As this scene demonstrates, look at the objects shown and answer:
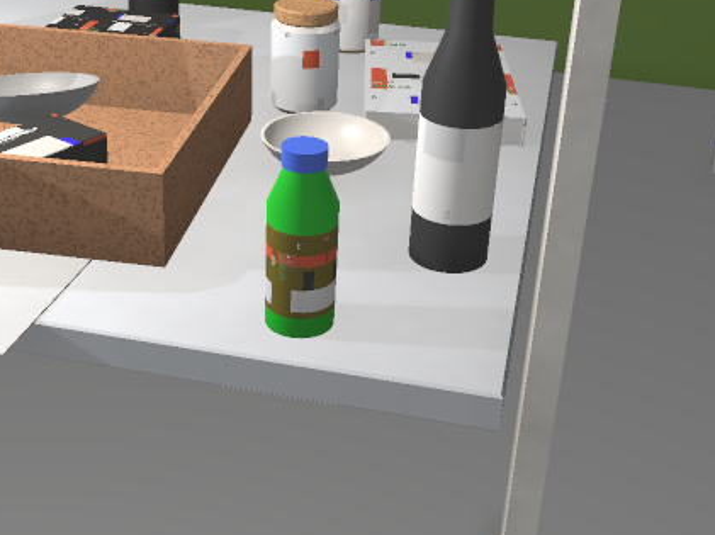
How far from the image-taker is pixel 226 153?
3.292 feet

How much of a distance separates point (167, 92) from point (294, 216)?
414 mm

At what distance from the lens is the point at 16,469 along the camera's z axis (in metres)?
1.77

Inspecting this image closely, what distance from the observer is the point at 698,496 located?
5.930ft

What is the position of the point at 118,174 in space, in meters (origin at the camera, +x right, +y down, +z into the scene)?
(-0.169, -0.066, 0.805)

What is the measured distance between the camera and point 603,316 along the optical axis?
2270 millimetres

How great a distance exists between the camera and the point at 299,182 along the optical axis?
28.35 inches

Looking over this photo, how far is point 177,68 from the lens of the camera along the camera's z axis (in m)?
1.07

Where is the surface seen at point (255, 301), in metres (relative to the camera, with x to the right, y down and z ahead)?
(-0.072, 0.024, 0.805)

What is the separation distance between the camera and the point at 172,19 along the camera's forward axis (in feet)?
4.16

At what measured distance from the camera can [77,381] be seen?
6.505 ft

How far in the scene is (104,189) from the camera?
81.3 centimetres

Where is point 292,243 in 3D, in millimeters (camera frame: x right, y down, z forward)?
(-41, -15, 732)
